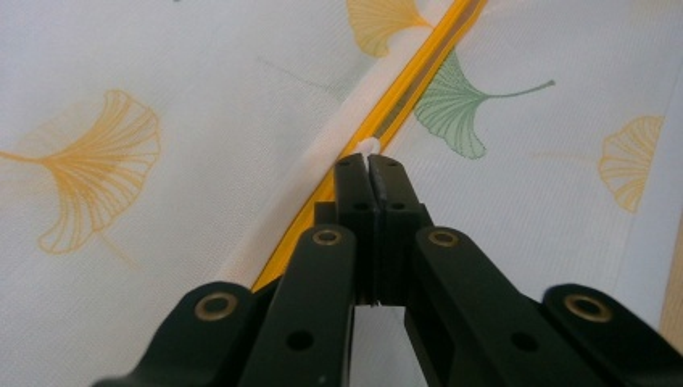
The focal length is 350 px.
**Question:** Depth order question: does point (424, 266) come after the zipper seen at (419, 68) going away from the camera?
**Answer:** No.

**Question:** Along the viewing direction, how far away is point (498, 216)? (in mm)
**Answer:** Looks like 134 mm.

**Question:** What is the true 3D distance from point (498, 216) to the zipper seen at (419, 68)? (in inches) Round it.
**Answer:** Around 3 in, point to point.

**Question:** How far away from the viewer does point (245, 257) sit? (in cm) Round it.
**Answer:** Depth: 12 cm.

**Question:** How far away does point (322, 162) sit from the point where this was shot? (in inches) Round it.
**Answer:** Maybe 5 in.

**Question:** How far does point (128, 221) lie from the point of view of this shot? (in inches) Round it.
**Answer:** I'd say 5 in.

